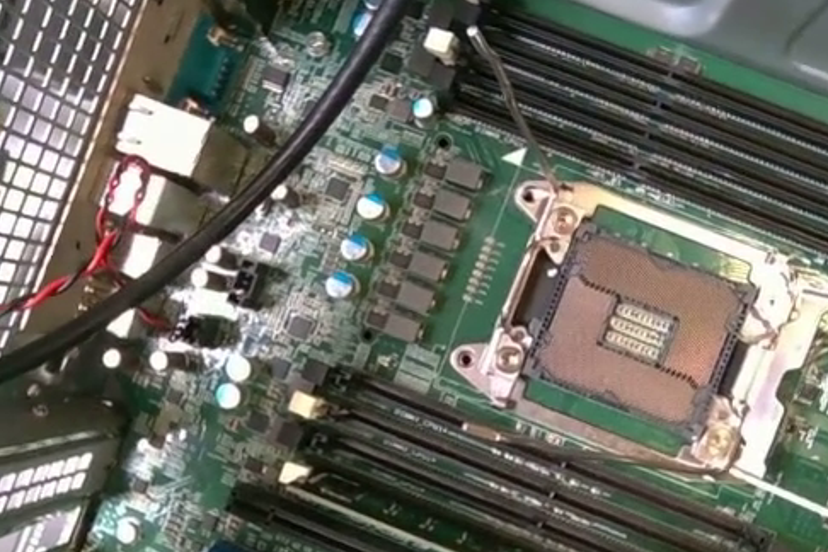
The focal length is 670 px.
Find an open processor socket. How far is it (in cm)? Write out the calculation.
Location: (632, 326)
Edge pixels: (514, 285), (779, 382)
Size in the image = √((779 - 514)² + (382 - 285)²) = 282 px
Real size ≈ 8.5 cm
Distance = focal length × real size / size in the image = 670 × 8.5 / 282 = 20.2 cm
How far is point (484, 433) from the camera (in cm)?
21.2
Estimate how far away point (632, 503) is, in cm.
21.0
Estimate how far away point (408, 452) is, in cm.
21.3
